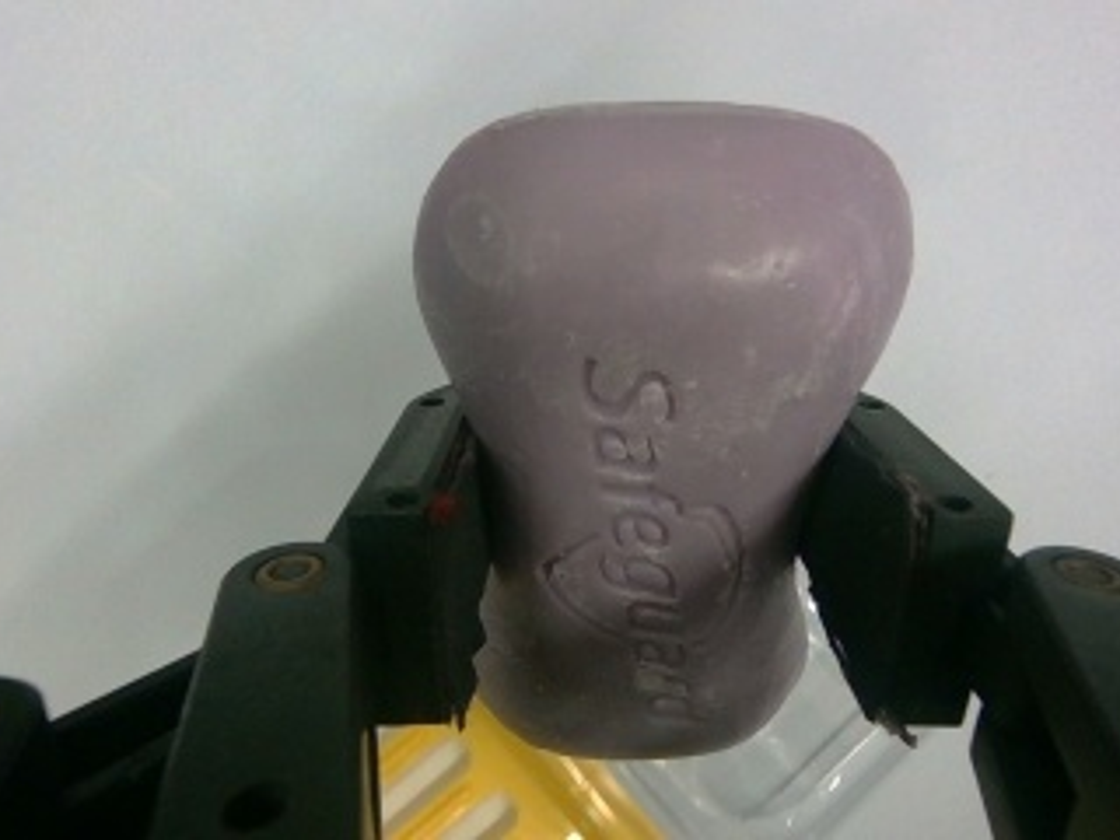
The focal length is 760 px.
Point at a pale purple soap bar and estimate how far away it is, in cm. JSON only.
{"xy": [663, 243], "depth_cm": 6.8}
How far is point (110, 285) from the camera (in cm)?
20.3
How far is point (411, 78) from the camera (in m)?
0.203
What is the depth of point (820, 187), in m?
0.072
